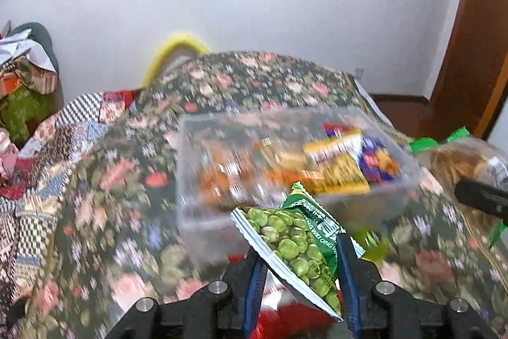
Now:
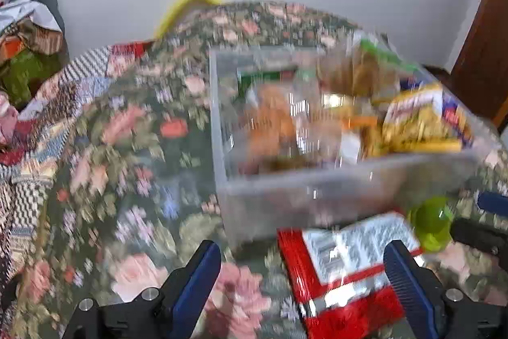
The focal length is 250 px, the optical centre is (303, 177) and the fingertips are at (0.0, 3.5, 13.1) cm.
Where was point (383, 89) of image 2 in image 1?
[312, 139]
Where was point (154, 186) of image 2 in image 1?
[143, 224]
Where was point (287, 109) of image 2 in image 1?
[224, 169]
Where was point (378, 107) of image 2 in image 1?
[306, 155]
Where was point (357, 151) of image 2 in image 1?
[283, 195]
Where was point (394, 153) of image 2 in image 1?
[315, 194]
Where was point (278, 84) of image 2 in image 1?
[222, 150]
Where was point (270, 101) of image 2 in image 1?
[214, 163]
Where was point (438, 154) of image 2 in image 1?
[353, 195]
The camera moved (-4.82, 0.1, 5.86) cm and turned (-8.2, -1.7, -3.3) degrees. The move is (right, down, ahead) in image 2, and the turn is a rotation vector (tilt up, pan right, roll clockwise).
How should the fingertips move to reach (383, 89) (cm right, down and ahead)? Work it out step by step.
Same point in image 1: (312, 139)
Lens distortion: too large to triangulate
Depth by eye ≈ 19.8 cm
Right of the camera ≈ 6.8 cm
Down from the camera ≈ -7.5 cm
Offset = (right, down, depth) - fingertips = (6.8, -7.5, 19.8) - (0.0, 3.5, 13.1) = (6.8, -11.0, 6.7) cm
Between the fingers? no
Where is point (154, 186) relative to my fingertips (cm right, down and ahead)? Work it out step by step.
Same point in image 1: (143, 224)
Lens distortion: too large to triangulate
Depth by eye ≈ 18.0 cm
Right of the camera ≈ -12.3 cm
Down from the camera ≈ 0.8 cm
Offset = (right, down, depth) - fingertips = (-12.3, 0.8, 18.0) - (0.0, 3.5, 13.1) = (-12.3, -2.7, 4.9) cm
Between the fingers? no
